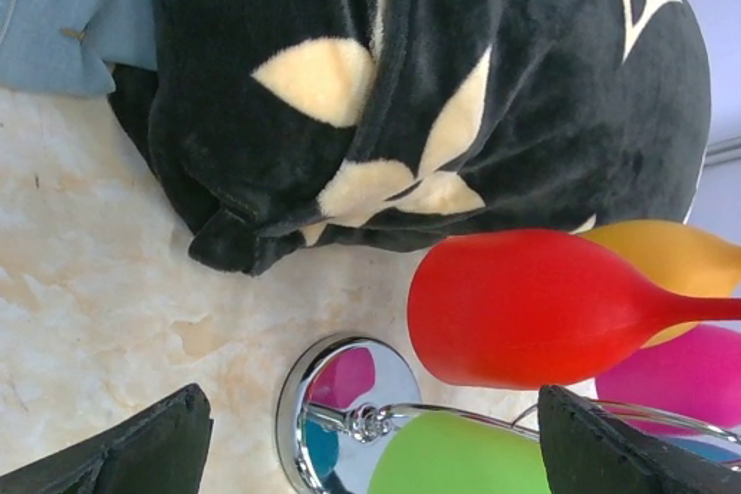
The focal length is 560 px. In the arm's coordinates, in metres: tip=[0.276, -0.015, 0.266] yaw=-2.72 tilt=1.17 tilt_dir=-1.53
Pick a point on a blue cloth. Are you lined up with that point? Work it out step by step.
Blue cloth: pixel (29, 36)
Spot straight below the gripper: (105, 410)
Gap right in the picture ≈ -0.064 m
Gap up in the picture ≈ 0.196 m
Picture right, in the arm's axes = (cos(yaw), sin(yaw)) = (cos(-2.72), sin(-2.72)) = (-0.912, -0.409)
Picture up, in the arm's axes = (-sin(yaw), cos(yaw)) = (0.409, -0.912)
Move = gap right × picture right + gap up × picture up = -0.064 × (-0.912, -0.409) + 0.196 × (0.409, -0.912) = (0.139, -0.153) m
Target = tip + move = (0.276, -0.015) + (0.139, -0.153) = (0.415, -0.168) m
Length of the move = √(0.139² + (-0.153)²) = 0.207 m
Lined up (within 0.02 m)? 0.207 ≥ 0.02, so no
